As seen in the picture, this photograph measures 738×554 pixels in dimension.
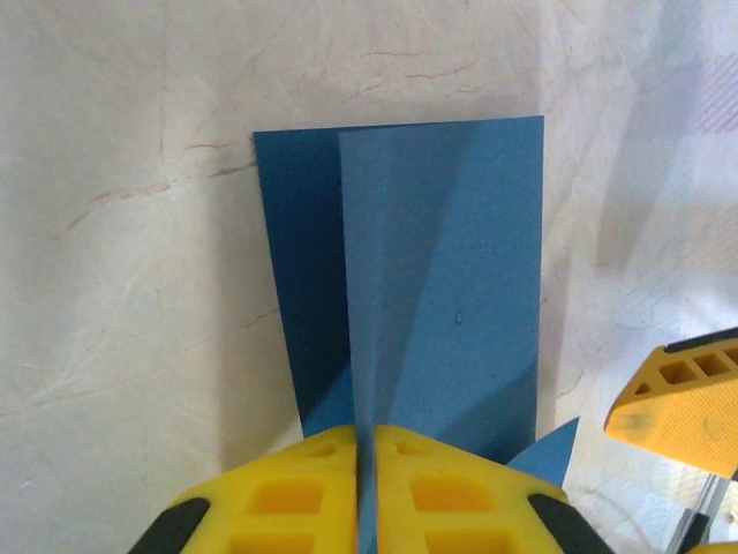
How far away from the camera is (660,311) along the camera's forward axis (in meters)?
0.273

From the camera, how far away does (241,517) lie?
0.196ft

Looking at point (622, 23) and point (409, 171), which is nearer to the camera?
point (409, 171)

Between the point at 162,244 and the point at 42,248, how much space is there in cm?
1.6

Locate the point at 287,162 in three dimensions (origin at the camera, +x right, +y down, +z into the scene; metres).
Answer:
(-0.014, -0.022, 0.084)

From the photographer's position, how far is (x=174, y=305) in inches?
2.88

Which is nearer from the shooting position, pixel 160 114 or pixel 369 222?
pixel 160 114

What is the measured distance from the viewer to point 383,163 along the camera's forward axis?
0.323 ft

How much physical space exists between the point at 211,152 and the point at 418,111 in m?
0.054

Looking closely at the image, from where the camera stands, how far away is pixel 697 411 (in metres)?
0.162

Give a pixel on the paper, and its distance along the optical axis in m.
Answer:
[444,266], 0.117 m

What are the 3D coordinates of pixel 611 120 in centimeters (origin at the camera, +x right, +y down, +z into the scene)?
(10.6, -6.7, 19.0)

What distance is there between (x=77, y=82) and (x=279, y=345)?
0.053 meters

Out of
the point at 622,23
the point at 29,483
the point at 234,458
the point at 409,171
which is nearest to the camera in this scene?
the point at 29,483

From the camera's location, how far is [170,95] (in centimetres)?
6.9

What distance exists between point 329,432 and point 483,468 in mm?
29

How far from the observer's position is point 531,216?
0.144 metres

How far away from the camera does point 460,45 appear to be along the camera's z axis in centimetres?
11.6
